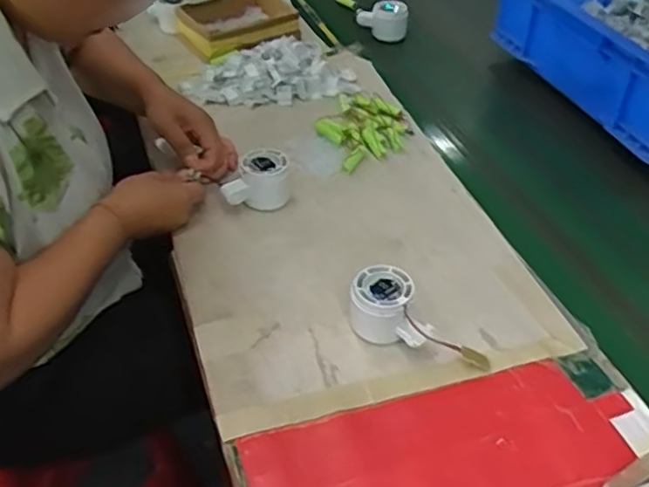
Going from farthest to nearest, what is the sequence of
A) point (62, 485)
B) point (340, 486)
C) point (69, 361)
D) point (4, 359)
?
1. point (62, 485)
2. point (69, 361)
3. point (4, 359)
4. point (340, 486)

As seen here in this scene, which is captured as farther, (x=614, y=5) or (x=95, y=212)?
(x=614, y=5)

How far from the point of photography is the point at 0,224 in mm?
521

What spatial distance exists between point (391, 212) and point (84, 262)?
1.093 feet

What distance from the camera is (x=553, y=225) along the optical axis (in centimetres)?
117.9

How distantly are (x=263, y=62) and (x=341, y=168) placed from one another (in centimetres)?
24.4

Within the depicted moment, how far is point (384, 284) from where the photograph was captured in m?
0.614

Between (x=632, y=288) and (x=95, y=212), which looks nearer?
(x=95, y=212)

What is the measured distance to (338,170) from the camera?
815 millimetres

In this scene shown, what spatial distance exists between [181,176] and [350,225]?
0.198 m

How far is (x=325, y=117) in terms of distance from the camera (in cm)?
89.5

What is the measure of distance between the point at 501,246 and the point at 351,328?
0.214 meters

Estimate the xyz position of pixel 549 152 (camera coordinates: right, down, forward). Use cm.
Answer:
(37.3, -15.1, 110.1)

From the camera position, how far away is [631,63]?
813mm

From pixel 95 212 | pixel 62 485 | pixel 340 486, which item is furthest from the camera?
pixel 62 485

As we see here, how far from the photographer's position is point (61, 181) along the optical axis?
624 millimetres

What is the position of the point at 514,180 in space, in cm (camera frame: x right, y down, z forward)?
(33.9, -11.3, 119.0)

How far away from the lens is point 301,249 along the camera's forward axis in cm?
73.1

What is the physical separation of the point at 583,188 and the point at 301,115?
0.499 metres

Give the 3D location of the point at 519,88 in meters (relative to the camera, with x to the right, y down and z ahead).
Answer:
(0.312, -0.248, 1.068)

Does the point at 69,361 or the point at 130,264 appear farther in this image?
the point at 130,264

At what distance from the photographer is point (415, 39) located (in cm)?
114.9

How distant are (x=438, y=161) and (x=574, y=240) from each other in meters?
0.463
